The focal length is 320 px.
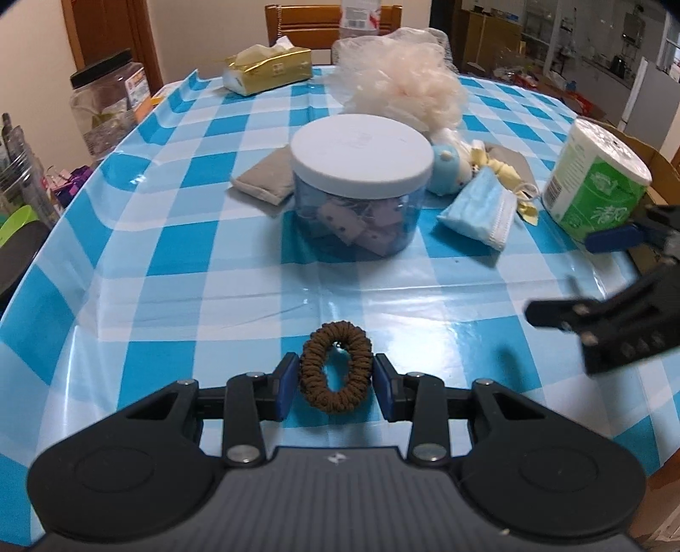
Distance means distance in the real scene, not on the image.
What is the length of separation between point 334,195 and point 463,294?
113mm

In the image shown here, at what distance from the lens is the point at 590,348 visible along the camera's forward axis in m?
0.105

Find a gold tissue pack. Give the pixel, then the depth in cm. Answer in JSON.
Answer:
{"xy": [267, 68], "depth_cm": 40.9}

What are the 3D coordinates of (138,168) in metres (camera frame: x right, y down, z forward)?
(-0.226, -0.134, 0.294)

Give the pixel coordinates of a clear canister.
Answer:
(106, 111)

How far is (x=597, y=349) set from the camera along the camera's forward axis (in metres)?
0.101

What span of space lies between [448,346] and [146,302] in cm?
21.2

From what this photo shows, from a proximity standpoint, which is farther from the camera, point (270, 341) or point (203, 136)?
point (203, 136)

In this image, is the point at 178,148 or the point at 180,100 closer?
the point at 178,148

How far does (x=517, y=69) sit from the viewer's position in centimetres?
250.5

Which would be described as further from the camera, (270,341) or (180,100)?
(180,100)

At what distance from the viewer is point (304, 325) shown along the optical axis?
0.643 ft

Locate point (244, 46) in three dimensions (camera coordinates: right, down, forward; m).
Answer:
(-0.581, -1.514, 1.521)

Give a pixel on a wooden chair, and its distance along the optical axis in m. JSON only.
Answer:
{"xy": [306, 21], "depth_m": 0.667}

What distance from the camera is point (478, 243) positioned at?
0.791ft

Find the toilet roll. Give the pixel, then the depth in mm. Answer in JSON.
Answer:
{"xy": [595, 187], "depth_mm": 203}

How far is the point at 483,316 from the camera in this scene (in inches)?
7.90

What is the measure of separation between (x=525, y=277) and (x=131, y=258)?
0.325m

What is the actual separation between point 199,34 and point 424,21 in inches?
56.67

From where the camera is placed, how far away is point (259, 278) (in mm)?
217

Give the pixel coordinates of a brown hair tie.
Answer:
(335, 366)

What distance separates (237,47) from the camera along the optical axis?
1517mm
